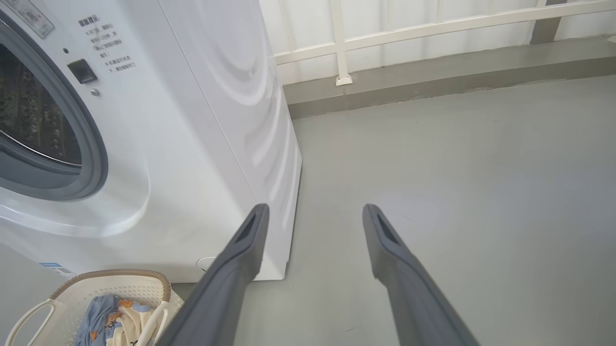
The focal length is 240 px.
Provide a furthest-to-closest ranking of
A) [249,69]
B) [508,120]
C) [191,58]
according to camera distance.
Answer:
[508,120], [249,69], [191,58]

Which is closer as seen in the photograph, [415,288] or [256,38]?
[415,288]

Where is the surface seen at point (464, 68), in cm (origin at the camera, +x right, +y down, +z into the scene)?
(61.1, -39.8, 91.6)

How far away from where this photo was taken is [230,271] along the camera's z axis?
2.73 inches

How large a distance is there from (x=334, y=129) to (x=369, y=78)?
331 mm

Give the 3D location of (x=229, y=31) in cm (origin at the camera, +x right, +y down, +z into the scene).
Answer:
(-11.4, -20.3, 34.6)

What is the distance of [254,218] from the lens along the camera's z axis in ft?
0.30

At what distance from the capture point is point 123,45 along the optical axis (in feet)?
0.65

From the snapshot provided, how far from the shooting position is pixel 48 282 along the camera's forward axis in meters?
0.63

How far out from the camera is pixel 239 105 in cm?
35.7

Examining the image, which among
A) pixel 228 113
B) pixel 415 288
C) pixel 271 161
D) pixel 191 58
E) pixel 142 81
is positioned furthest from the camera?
pixel 271 161

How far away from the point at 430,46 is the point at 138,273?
128.4 cm

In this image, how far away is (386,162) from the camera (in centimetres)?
69.9

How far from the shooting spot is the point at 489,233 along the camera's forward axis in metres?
0.47

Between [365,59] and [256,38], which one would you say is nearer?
[256,38]

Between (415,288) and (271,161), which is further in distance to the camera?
(271,161)

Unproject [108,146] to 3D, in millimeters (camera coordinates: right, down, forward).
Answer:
(-252, -31, 296)

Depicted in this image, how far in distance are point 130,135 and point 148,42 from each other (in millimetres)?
125

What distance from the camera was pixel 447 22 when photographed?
0.86m

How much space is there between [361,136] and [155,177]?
667mm

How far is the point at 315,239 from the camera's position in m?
0.55

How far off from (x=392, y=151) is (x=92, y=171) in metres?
0.70

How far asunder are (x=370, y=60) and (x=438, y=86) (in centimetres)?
34.7
